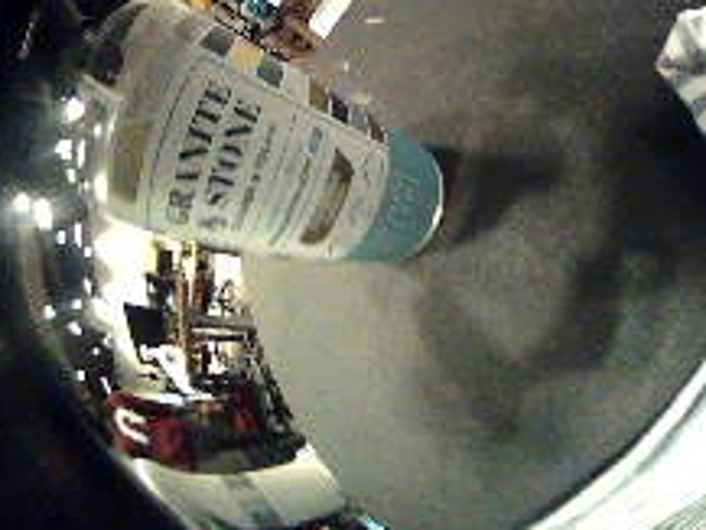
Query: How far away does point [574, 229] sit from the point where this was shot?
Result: Its depth is about 6.7 cm.
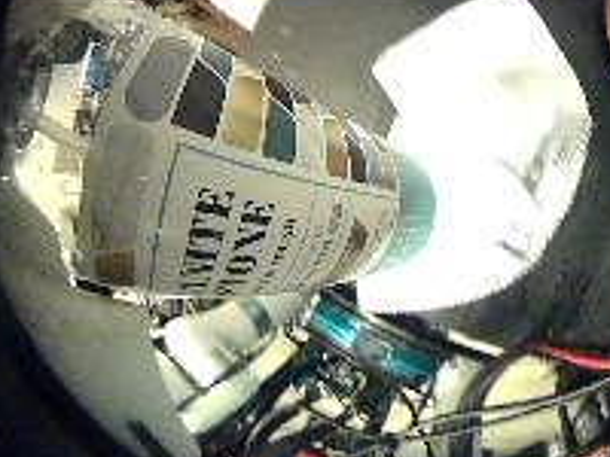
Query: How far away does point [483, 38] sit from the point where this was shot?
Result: Its depth is about 18.4 cm.
